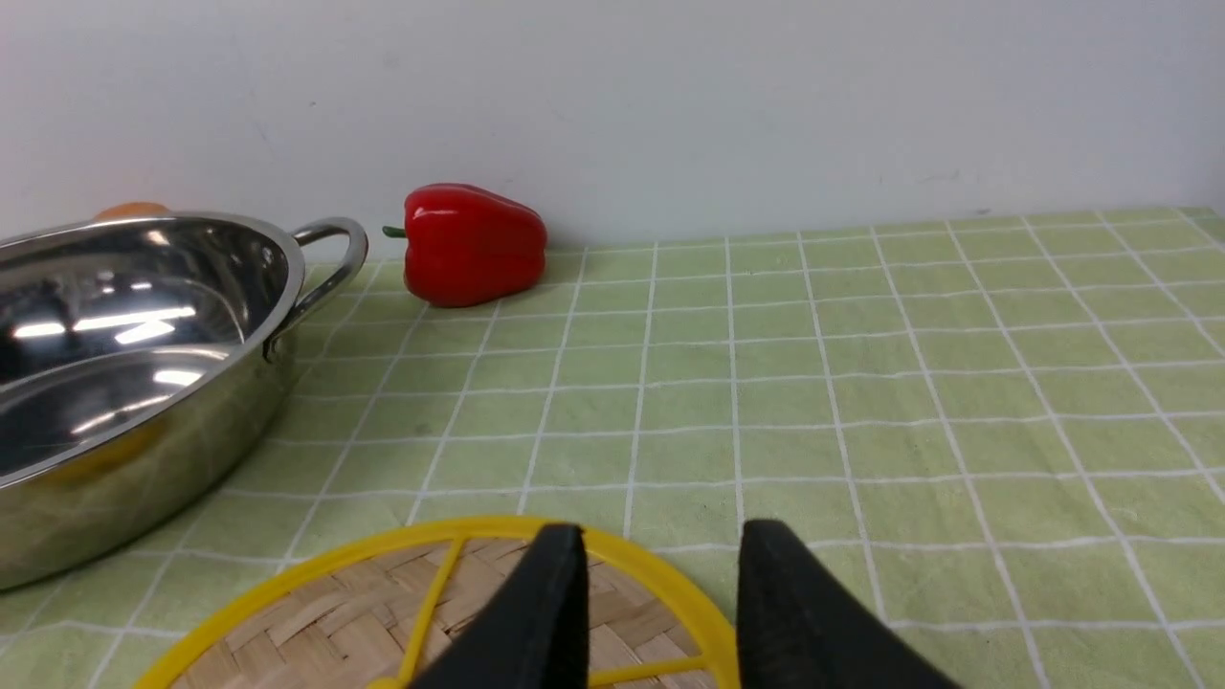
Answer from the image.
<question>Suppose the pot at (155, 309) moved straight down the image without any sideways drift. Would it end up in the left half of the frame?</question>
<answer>yes</answer>
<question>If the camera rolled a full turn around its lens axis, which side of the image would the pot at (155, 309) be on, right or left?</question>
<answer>left</answer>
